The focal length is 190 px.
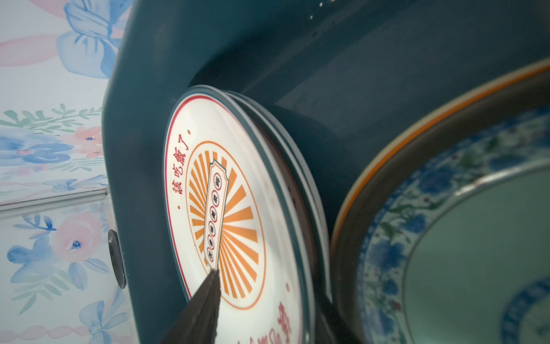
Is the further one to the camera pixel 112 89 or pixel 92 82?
pixel 92 82

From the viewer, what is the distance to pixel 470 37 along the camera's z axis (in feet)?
0.22

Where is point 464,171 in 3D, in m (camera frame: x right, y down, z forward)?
(0.065, 0.000, 0.061)

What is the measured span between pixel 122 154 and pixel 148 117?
0.04 meters

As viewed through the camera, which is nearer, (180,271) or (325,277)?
(325,277)

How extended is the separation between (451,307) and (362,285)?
2.9 cm

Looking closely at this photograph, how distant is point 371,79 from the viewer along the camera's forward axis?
3.51 inches

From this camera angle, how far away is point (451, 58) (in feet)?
0.23

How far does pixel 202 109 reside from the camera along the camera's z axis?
12.2 centimetres

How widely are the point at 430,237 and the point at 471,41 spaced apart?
0.07 meters

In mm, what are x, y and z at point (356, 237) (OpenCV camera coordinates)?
(41, 26, 82)

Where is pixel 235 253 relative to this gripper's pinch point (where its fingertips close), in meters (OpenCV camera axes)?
(-0.016, 0.001, 0.036)

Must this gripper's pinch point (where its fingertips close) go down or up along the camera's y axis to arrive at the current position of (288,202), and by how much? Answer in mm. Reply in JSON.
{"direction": "up", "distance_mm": 39}

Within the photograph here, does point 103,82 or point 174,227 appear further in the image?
point 103,82

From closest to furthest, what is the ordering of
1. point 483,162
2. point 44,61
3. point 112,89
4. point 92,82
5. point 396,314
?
point 483,162 → point 396,314 → point 112,89 → point 44,61 → point 92,82

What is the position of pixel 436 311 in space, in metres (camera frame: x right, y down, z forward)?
(0.067, 0.050, 0.073)

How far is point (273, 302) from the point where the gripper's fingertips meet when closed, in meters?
0.02

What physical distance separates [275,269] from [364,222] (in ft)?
0.15

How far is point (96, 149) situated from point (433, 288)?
509 millimetres

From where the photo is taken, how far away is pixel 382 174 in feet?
0.23

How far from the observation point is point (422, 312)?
7.6 cm

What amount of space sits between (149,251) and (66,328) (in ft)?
2.25

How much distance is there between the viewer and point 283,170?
0.271 ft

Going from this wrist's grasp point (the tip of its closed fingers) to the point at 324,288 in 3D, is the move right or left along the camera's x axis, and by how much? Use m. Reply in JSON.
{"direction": "right", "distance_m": 0.029}

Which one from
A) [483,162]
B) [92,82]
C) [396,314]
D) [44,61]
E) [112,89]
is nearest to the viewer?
[483,162]

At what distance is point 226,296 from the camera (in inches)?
5.68

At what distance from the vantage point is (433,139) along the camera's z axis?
0.06 metres
